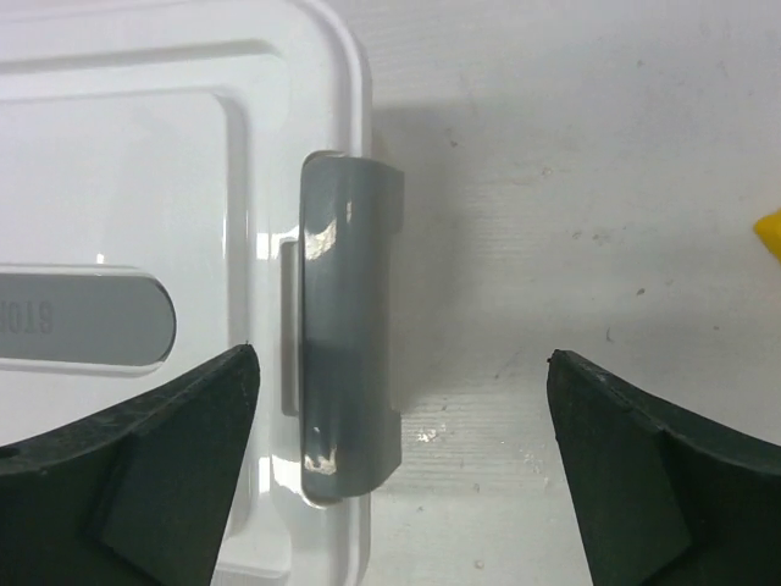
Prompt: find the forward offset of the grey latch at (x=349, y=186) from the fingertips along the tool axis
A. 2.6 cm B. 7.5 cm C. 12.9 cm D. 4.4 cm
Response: D. 4.4 cm

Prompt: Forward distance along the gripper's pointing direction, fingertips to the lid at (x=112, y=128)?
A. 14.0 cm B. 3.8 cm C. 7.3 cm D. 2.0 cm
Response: C. 7.3 cm

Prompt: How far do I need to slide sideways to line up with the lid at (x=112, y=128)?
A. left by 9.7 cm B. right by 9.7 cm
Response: A. left by 9.7 cm

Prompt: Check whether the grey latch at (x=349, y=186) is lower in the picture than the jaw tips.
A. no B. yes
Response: A. no

